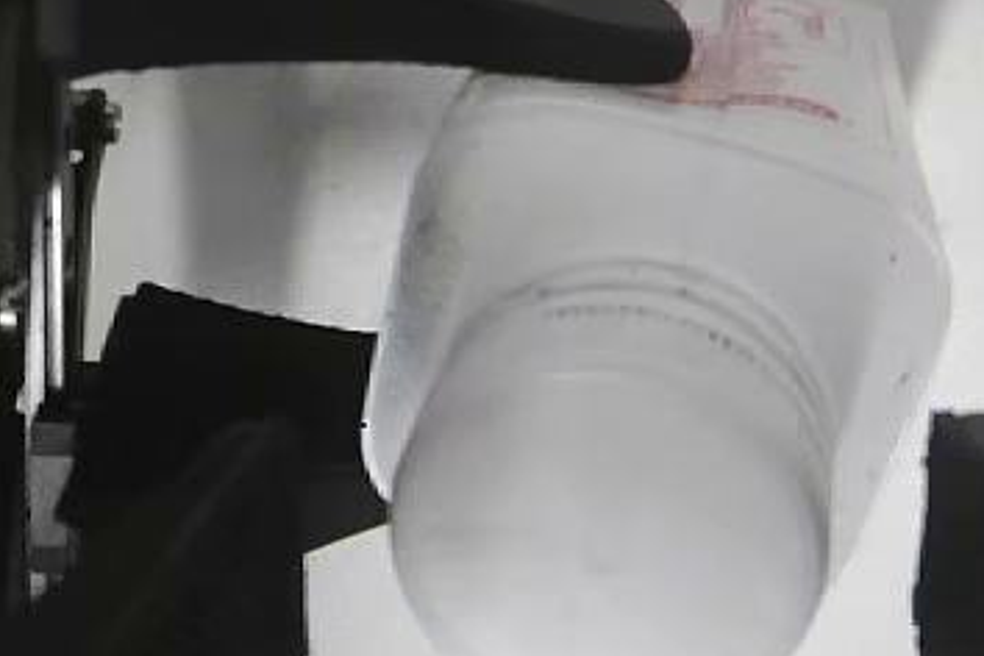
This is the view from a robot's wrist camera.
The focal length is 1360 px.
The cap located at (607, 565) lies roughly 0.004 m from the fingertips.
